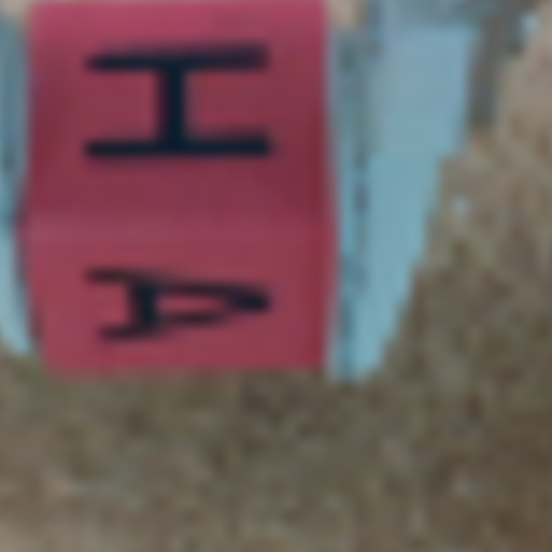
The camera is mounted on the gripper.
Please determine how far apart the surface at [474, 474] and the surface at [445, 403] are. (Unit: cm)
1.3 cm
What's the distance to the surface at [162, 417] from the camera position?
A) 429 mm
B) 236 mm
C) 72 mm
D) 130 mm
B
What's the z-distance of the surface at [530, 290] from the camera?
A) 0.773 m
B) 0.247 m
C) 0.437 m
B
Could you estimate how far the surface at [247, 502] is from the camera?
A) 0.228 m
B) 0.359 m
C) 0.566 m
A
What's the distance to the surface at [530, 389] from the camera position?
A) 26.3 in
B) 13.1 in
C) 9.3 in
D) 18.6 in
C
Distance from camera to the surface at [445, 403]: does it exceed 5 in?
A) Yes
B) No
A
